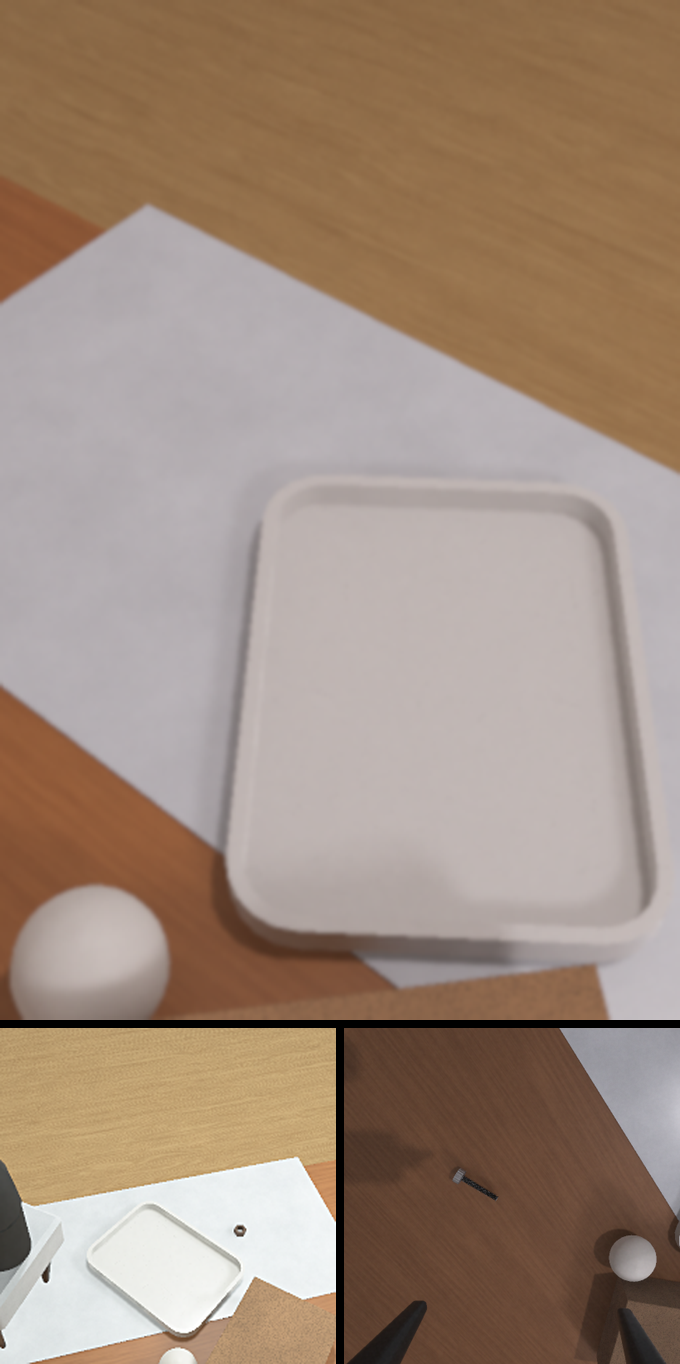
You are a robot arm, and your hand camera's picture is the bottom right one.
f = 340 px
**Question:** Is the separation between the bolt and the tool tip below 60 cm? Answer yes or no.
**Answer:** Yes.

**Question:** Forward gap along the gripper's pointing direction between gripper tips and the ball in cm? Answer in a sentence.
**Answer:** Counting only the direction the gripper points, the ball is ahead of the jaw tips by 24.5 cm.

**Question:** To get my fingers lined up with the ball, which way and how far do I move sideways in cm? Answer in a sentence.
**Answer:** I need to move sideways to line up with the ball, and the move is 10.0 cm right.

